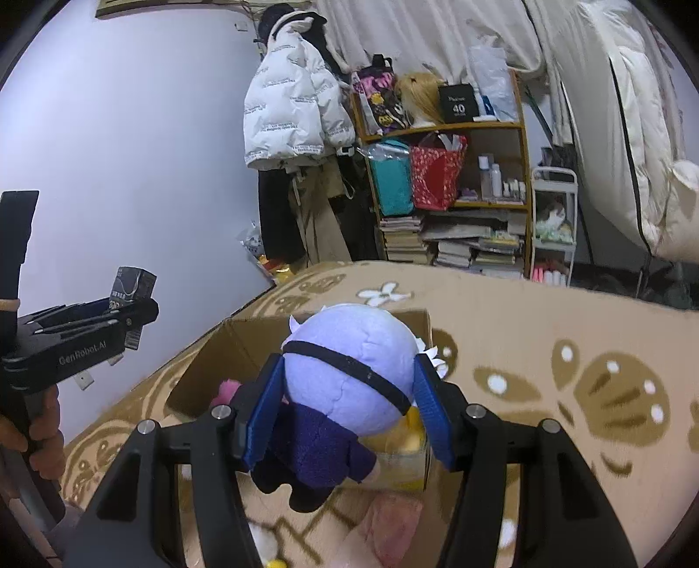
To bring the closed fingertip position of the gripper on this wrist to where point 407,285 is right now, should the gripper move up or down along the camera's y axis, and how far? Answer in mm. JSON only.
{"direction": "up", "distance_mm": 46}

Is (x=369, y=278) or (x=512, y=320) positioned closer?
(x=512, y=320)

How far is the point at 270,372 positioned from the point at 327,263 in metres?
0.664

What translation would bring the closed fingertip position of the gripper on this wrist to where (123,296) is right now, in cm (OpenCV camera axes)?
(-18.1, -3.1, 3.0)

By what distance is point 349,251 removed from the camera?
1.337m

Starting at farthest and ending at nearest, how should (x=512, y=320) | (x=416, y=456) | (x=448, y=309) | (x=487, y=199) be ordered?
1. (x=487, y=199)
2. (x=448, y=309)
3. (x=512, y=320)
4. (x=416, y=456)

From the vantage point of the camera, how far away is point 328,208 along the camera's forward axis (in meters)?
1.193

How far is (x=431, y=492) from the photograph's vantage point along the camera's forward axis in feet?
0.618

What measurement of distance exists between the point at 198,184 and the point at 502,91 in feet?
4.394

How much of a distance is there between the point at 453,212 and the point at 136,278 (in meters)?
1.120

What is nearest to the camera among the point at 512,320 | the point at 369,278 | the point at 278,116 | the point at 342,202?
the point at 512,320

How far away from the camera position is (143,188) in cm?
84.4

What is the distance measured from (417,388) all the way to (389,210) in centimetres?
110.1

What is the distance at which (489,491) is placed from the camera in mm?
41

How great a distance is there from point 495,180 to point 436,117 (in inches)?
13.91

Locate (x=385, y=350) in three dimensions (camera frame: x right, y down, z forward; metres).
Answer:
(0.015, 0.024, 0.105)

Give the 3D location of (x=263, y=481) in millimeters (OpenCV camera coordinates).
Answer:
(-34, 77, 84)

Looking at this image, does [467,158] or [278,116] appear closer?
[278,116]

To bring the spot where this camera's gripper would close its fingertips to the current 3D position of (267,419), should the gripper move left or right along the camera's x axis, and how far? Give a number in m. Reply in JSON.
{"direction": "left", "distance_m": 0.028}

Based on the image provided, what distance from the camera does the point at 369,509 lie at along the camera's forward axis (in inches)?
7.26

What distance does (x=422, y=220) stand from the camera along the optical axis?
1138 millimetres

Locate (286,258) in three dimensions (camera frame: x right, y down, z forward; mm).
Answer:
(-293, -147, 1251)

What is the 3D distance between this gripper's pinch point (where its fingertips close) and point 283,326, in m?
0.182

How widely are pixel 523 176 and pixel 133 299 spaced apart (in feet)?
4.409

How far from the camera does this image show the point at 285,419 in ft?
0.311

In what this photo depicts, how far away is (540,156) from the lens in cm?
88.1
